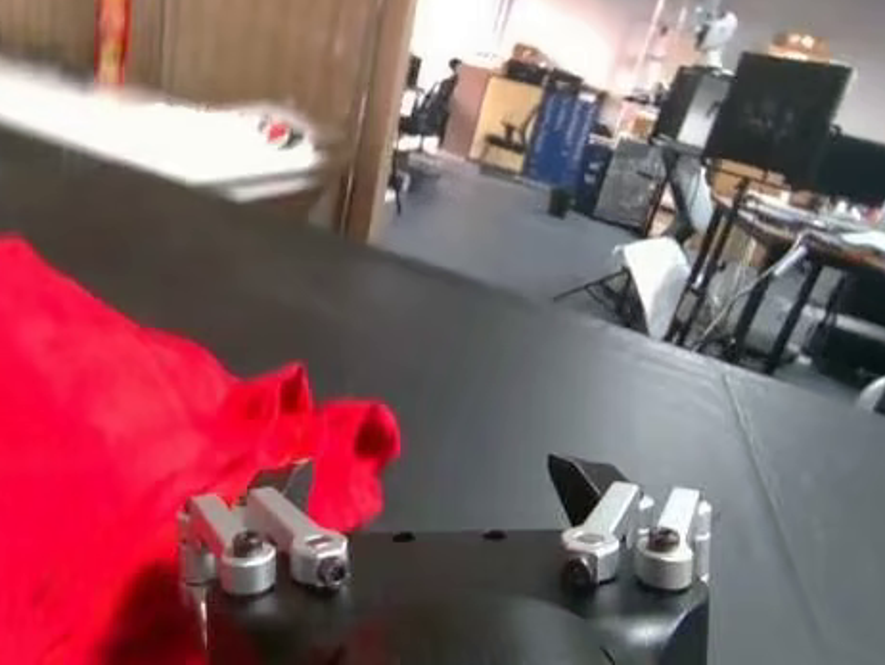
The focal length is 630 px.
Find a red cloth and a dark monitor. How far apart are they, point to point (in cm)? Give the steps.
Red cloth: pixel (10, 426), depth ≈ 22.2 cm
Dark monitor: pixel (862, 169), depth ≈ 328.6 cm
Offset across the image ≈ 269.4 cm
Depth offset = 328.6 − 22.2 = 306.4 cm
Straight-line distance = √(offset across the image² + depth offset²) = √(269.4² + 306.4²) = 408.0 cm
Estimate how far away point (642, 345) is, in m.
0.533
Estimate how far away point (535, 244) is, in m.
4.611
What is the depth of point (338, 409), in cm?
27.4
